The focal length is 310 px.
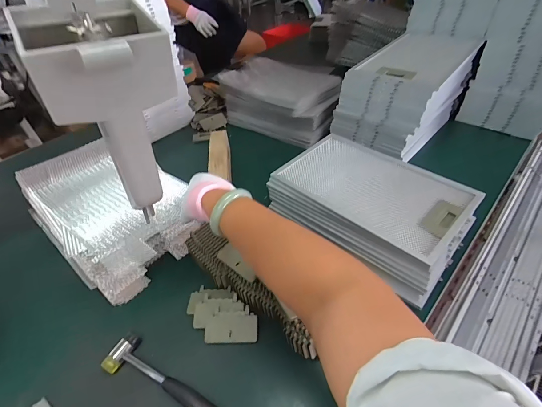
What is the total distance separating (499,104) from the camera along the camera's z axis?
0.799 meters

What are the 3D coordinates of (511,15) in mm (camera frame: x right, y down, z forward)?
(583, -454, 745)

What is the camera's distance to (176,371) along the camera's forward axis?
0.469 metres

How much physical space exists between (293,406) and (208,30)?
4.887ft

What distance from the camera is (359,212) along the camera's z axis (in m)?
0.537

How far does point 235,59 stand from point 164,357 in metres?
1.573

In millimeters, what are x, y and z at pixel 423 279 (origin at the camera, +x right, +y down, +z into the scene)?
(233, 117, 471)

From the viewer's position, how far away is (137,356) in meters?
0.489

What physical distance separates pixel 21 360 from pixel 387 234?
62.6 cm

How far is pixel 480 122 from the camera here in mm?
870

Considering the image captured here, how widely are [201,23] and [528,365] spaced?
163.2cm

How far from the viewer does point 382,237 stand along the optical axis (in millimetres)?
492

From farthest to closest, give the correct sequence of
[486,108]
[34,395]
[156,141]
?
[156,141] → [486,108] → [34,395]

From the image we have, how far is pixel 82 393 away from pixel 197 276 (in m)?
0.240

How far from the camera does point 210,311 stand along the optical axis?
0.523m

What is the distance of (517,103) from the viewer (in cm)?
78.5

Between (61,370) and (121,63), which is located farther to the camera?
(61,370)

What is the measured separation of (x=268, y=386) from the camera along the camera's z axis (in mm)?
450

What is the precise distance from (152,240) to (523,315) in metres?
0.783

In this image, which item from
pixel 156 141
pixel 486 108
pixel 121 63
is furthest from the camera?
pixel 156 141

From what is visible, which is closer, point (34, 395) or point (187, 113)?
point (34, 395)

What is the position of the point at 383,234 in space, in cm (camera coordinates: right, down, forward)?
(18.1, 4.9, 49.2)

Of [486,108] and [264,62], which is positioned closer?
[486,108]
